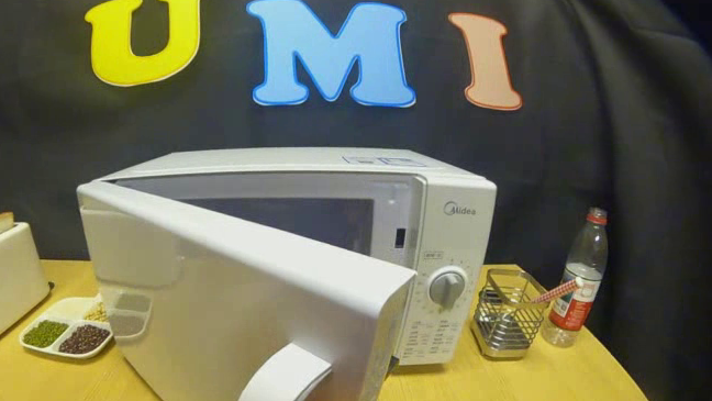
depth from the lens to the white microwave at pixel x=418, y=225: 32.1 cm
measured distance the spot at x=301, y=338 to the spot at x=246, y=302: 3.1 cm
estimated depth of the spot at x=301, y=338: 12.2 cm
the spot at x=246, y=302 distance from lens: 13.7 cm
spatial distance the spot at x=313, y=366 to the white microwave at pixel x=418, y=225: 22.2 cm
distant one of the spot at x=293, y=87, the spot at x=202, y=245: the spot at x=293, y=87
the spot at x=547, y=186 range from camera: 79.3 cm
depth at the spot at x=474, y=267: 33.7 cm
